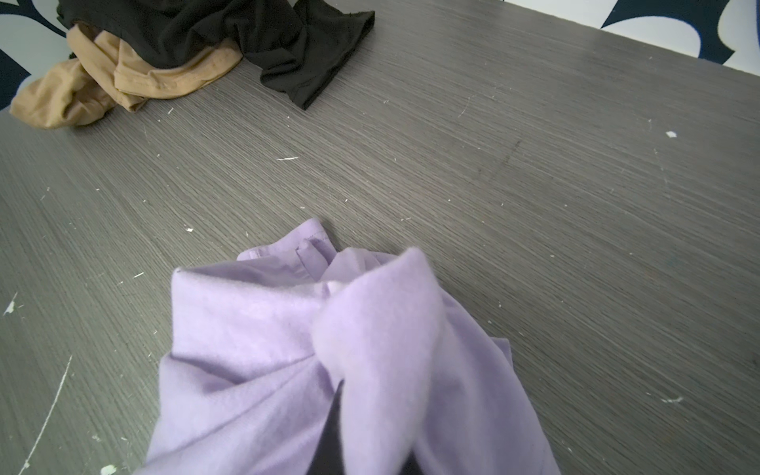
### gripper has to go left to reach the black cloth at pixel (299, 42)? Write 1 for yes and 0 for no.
1

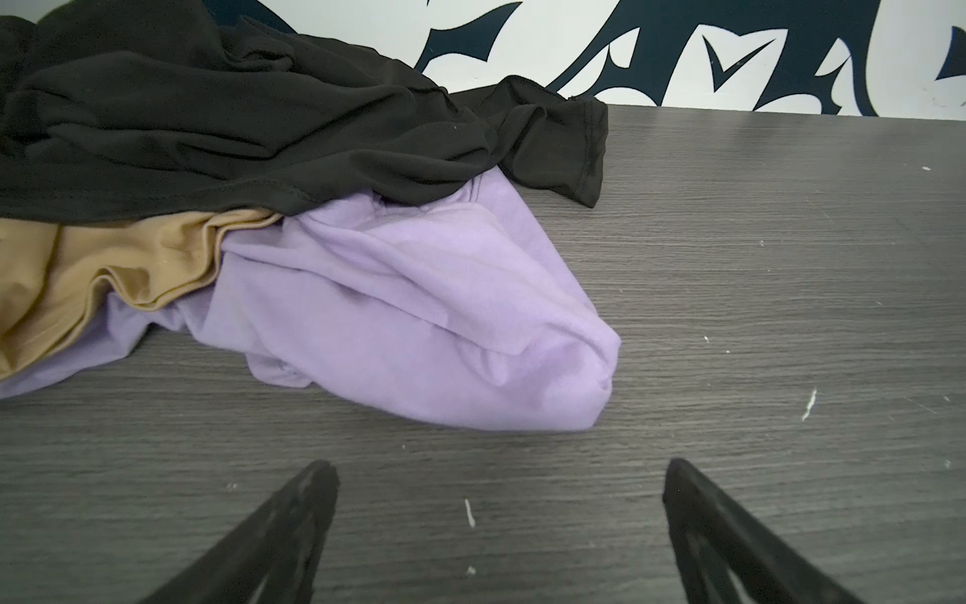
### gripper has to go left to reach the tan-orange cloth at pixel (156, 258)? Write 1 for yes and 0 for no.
1

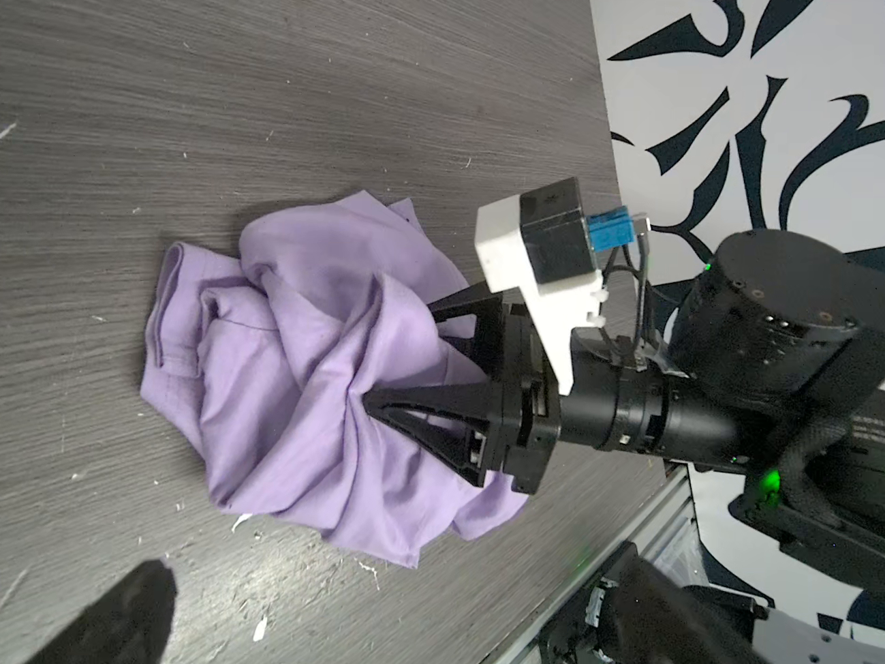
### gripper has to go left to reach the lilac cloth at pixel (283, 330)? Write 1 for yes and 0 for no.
1

